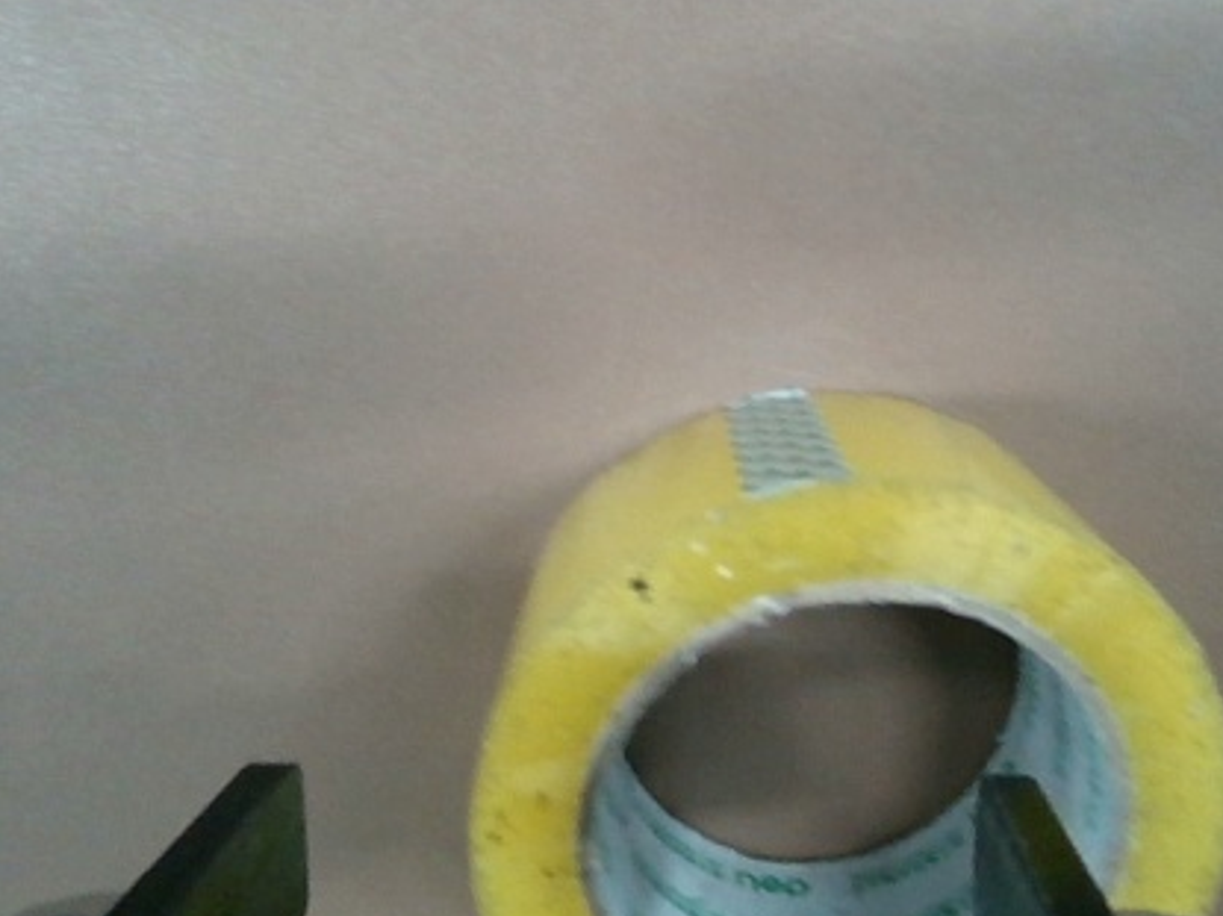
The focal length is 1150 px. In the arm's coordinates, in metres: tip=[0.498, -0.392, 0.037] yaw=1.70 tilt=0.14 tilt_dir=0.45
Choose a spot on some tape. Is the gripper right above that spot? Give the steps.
Tape: pixel (646, 602)
Spot straight below the gripper: (645, 697)
Error right in the image ≈ 0.002 m
Error up in the image ≈ 0.040 m
Image right, in the arm's axes = (cos(yaw), sin(yaw)) = (cos(1.70), sin(1.70)) = (-0.129, 0.992)
Image up, in the arm's axes = (-sin(yaw), cos(yaw)) = (-0.992, -0.129)
Move = error right × image right + error up × image up = 0.002 × (-0.129, 0.992) + 0.040 × (-0.992, -0.129) = (-0.040, -0.003) m
Goal = tip + move = (0.498, -0.392) + (-0.040, -0.003) = (0.458, -0.395) m
Length of the move = √((-0.040)² + (-0.003)²) = 0.040 m
Lined up (within 0.02 m)? 0.040 ≥ 0.02, so no
